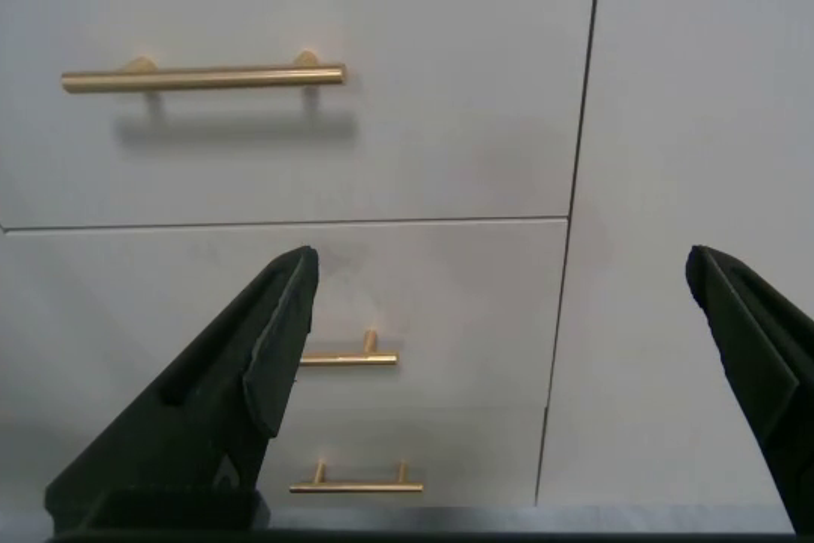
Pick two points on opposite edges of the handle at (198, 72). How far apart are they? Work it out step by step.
Physical size: about 14.9 cm
Opposite edges: (62, 77), (343, 67)
Apparent size = sqrt((343 - 62)^2 + (77 - 67)^2) = 281 px
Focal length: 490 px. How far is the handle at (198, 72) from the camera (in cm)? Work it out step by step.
Distance = focal length * physical size / apparent size = 490 * 14.9 / 281 = 26.0 cm
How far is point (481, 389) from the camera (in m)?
0.504
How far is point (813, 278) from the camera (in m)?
0.425
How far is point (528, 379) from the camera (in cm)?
49.6
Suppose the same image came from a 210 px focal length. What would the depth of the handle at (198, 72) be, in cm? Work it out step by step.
Distance = focal length * physical size / apparent size = 210 * 14.9 / 281 = 11.1 cm
